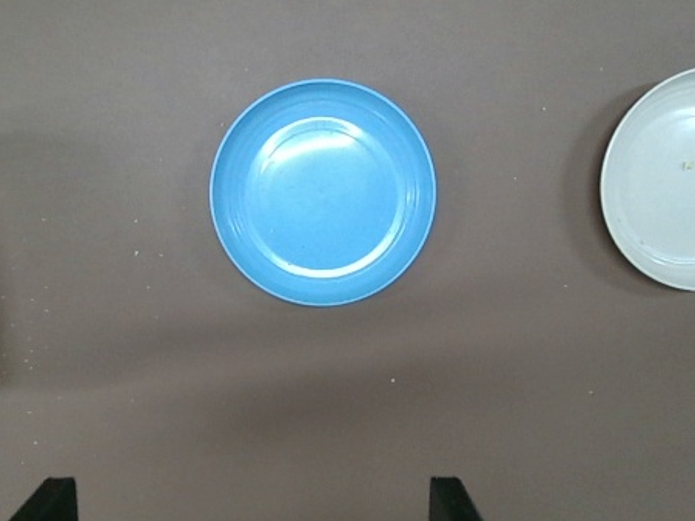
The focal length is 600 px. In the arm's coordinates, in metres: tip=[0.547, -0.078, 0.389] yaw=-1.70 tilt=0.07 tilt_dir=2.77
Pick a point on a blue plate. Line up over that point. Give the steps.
Blue plate: at (324, 173)
Spot straight below the gripper: (290, 263)
Error right in the picture ≈ 0.033 m
Error up in the picture ≈ 0.082 m
Picture right, in the arm's axes = (cos(yaw), sin(yaw)) = (cos(-1.70), sin(-1.70)) = (-0.129, -0.992)
Picture up, in the arm's axes = (-sin(yaw), cos(yaw)) = (0.992, -0.129)
Move = error right * picture right + error up * picture up = 0.033 * (-0.129, -0.992) + 0.082 * (0.992, -0.129) = (0.077, -0.043) m
New position = tip + move = (0.547, -0.078) + (0.077, -0.043) = (0.624, -0.121) m
Distance to move = sqrt(0.077^2 + (-0.043)^2) = 0.088 m
Lined up before moving (within 0.02 m)? 0.088 >= 0.02, so no
